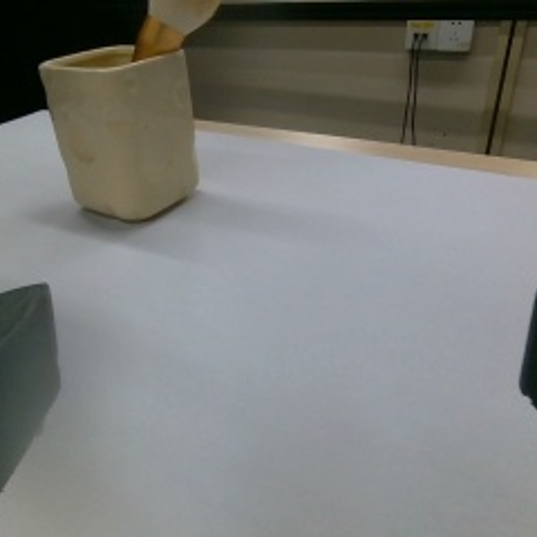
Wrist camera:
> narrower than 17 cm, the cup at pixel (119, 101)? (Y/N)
Y
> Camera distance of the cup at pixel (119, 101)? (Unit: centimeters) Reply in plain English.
The distance from the camera to the cup at pixel (119, 101) is 30.3 cm.
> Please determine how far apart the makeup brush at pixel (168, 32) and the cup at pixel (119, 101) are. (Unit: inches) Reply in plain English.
The vector from the makeup brush at pixel (168, 32) to the cup at pixel (119, 101) has a length of 2.5 in.
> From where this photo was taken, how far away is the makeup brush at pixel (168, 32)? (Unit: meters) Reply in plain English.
Looking through the camera, the makeup brush at pixel (168, 32) is about 0.322 m away.
